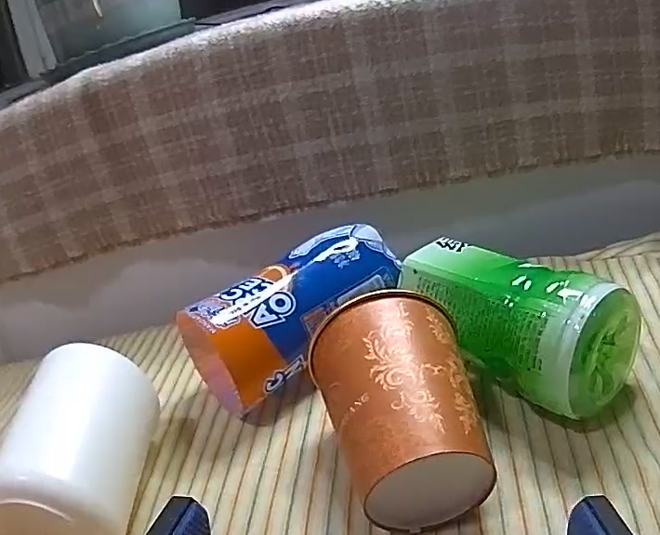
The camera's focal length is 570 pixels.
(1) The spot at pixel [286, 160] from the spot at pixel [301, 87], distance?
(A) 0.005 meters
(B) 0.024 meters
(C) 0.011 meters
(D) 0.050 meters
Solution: D
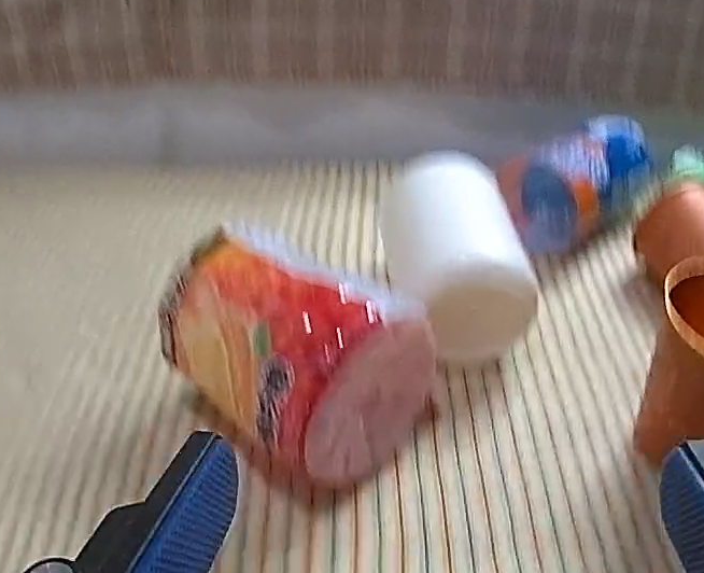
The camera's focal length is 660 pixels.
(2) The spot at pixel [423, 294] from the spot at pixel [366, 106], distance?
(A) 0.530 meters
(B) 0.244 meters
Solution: B
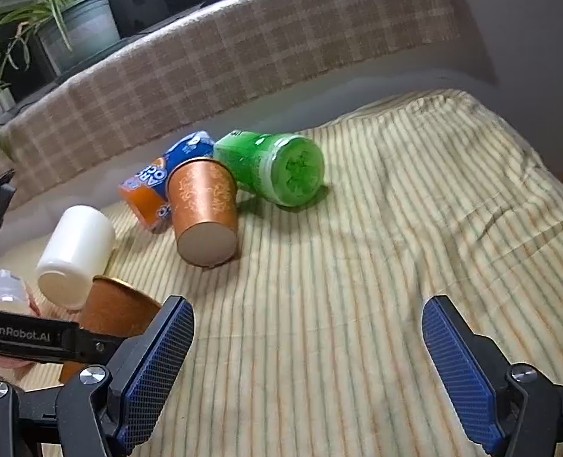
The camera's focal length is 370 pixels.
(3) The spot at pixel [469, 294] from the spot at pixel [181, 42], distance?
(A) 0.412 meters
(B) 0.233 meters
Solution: A
